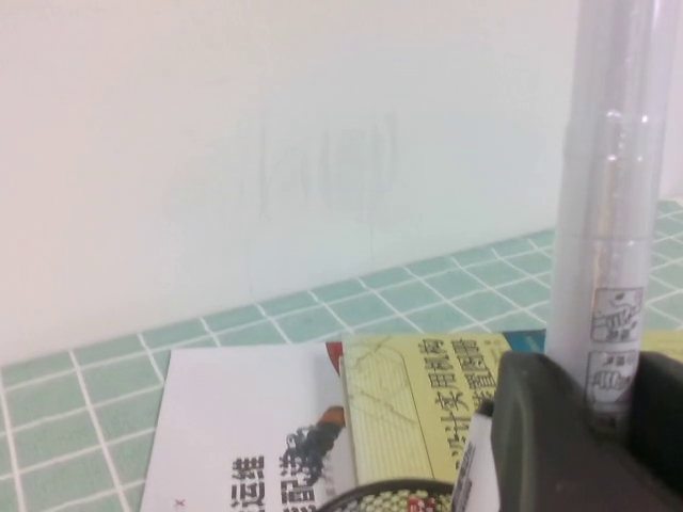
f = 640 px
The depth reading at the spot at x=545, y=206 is 628 millimetres.
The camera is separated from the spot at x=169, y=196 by 457 millimetres.
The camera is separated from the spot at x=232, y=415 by 400 millimetres.
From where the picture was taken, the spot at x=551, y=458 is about 80 millimetres away.
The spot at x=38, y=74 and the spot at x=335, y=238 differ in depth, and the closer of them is the spot at x=38, y=74.
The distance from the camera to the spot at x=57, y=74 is 393 millimetres.
